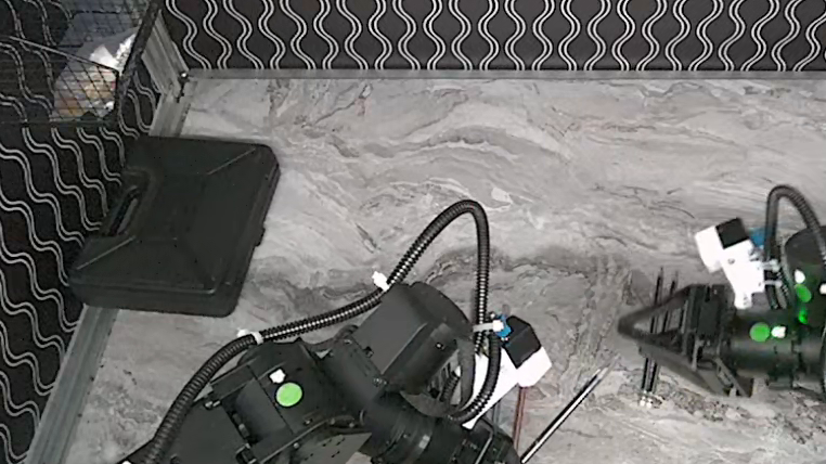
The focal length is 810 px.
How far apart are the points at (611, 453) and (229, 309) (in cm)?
47.5
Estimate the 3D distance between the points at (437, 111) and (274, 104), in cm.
24.3
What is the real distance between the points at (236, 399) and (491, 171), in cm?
65.1
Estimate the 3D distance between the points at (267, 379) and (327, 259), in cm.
52.2
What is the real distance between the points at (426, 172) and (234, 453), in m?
0.66
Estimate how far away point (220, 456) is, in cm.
47.6
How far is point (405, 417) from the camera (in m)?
0.59
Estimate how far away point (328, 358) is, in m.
0.56
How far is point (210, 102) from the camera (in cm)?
120.3
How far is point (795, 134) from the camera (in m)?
1.16
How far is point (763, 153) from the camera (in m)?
1.14
